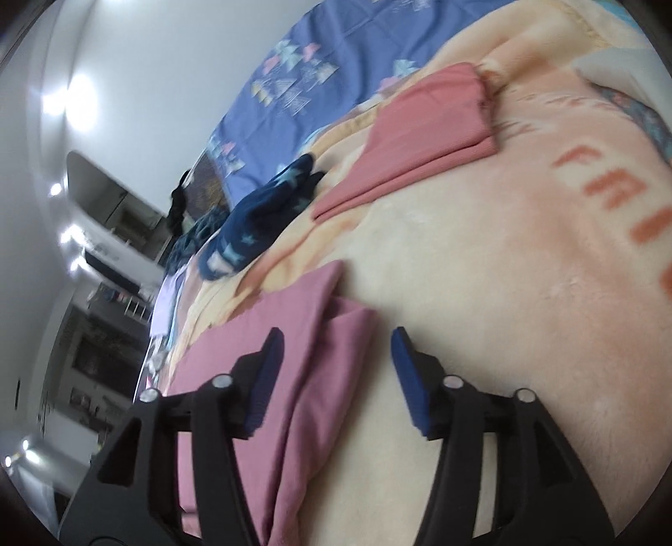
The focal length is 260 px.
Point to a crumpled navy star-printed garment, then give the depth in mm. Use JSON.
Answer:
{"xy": [261, 214], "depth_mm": 371}

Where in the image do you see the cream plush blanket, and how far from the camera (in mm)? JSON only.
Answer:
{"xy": [483, 294], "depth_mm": 94}

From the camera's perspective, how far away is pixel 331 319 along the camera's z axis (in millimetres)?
149

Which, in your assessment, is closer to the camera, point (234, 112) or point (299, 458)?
point (299, 458)

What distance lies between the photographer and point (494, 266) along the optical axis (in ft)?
0.313

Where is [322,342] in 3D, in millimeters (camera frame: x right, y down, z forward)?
(-7, 43, 140)

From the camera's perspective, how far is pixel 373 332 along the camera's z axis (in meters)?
0.133

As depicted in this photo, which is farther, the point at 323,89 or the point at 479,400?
the point at 323,89

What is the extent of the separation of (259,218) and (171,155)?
4.770 ft

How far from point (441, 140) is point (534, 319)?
15.2cm

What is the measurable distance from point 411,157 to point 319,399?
0.592ft

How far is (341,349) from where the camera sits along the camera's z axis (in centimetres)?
12.8

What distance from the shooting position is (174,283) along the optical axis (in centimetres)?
96.2

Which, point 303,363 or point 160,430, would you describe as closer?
point 160,430

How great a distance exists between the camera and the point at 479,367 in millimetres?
80

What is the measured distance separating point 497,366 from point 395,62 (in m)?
0.860

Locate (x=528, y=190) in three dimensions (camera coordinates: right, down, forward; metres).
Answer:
(0.094, -0.037, 0.096)

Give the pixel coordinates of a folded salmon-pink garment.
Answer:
(420, 126)

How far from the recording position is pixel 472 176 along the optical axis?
0.136 metres

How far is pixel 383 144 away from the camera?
28.8cm

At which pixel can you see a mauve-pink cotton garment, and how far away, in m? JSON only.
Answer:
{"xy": [294, 378], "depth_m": 0.129}
